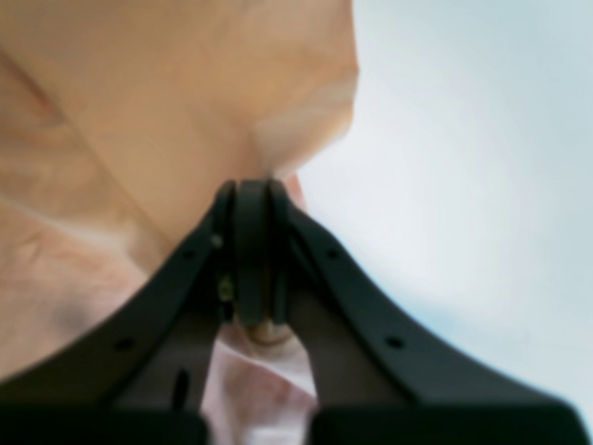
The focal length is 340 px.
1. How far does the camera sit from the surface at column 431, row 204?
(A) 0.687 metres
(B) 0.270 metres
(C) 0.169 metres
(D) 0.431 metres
(C) 0.169 metres
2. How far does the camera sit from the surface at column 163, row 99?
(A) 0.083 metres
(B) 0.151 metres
(B) 0.151 metres
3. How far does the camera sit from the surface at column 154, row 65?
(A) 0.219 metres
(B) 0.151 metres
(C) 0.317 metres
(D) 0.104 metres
(B) 0.151 metres
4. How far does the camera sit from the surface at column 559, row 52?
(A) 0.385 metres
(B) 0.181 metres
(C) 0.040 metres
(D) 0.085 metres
(B) 0.181 metres
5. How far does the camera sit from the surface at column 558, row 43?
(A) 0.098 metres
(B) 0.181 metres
(B) 0.181 metres
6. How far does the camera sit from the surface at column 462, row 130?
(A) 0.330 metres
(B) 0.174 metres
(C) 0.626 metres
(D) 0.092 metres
(B) 0.174 metres
